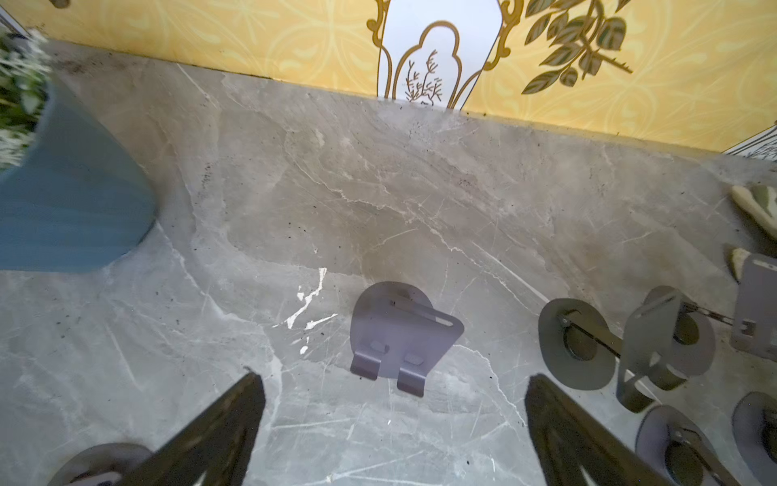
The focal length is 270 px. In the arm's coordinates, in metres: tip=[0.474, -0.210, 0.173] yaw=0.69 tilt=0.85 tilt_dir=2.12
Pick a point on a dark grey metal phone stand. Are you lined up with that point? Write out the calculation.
Dark grey metal phone stand: at (403, 335)
Where the gripper would land if lowered vertically: (363, 365)
Gap right in the picture ≈ 0.022 m
Gap up in the picture ≈ 0.021 m
Picture right, in the arm's axes = (cos(yaw), sin(yaw)) = (cos(0.69), sin(0.69)) = (0.771, 0.637)
Picture up, in the arm's axes = (-sin(yaw), cos(yaw)) = (-0.637, 0.771)
Move = gap right × picture right + gap up × picture up = 0.022 × (0.771, 0.637) + 0.021 × (-0.637, 0.771) = (0.004, 0.030) m
New position = tip + move = (0.474, -0.210) + (0.004, 0.030) = (0.478, -0.180) m
Distance to move = √(0.004² + 0.030²) = 0.030 m
Lined up (within 0.02 m)? 0.030 ≥ 0.02, so no
